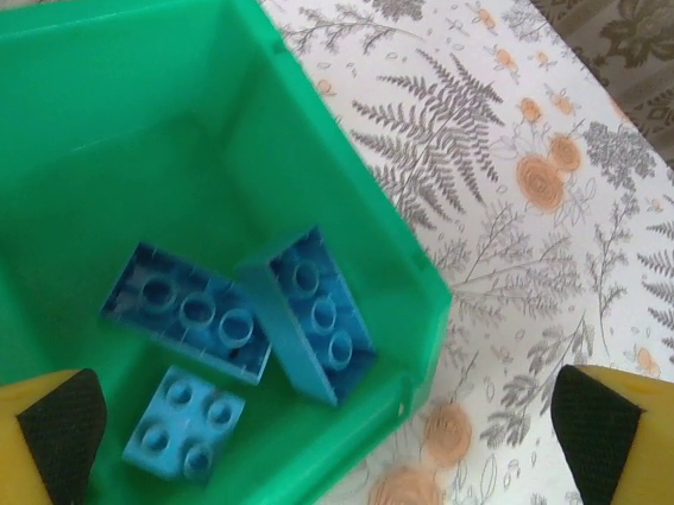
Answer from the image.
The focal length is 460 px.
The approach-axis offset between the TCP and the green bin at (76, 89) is 0.096 meters.
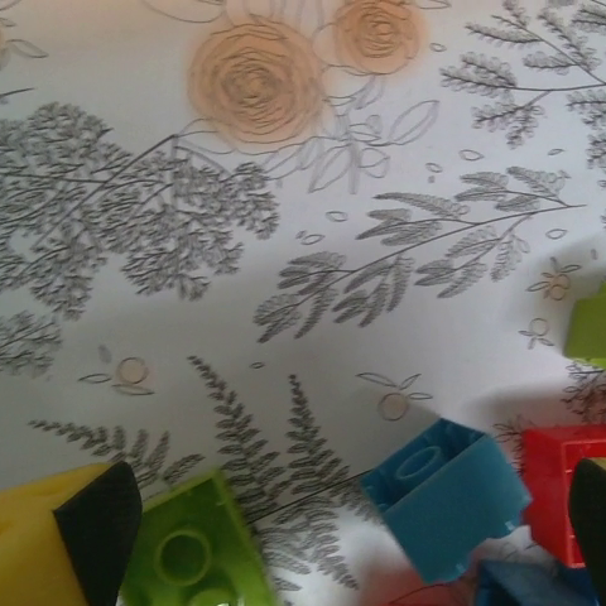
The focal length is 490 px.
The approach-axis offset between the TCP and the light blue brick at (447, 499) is 0.011 meters.
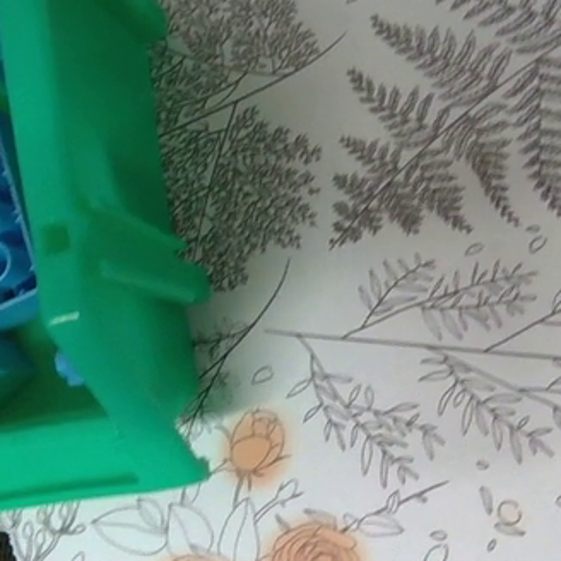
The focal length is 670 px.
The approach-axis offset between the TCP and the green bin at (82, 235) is 0.059 meters.
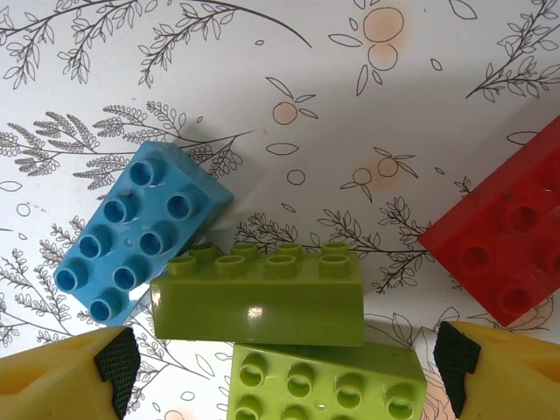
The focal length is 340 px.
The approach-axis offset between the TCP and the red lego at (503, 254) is 0.012 meters.
